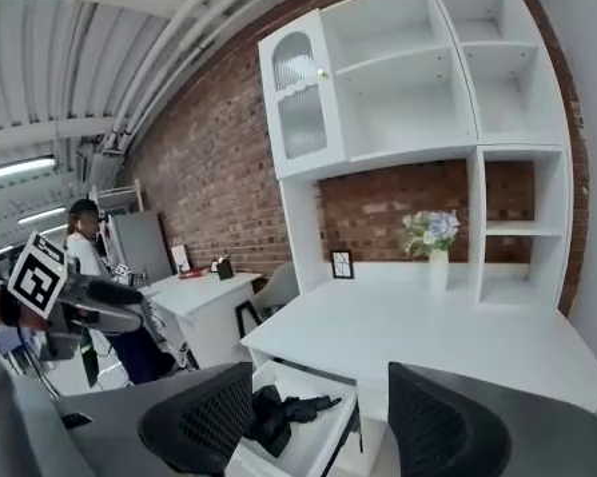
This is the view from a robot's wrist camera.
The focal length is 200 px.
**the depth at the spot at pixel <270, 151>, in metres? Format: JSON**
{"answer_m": 1.168}

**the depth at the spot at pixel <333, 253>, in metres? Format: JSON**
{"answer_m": 0.976}

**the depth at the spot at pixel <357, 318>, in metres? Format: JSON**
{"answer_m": 0.606}

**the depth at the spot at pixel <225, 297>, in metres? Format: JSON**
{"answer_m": 1.145}

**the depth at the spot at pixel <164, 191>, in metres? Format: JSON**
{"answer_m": 2.002}

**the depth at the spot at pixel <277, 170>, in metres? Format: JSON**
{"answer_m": 0.787}

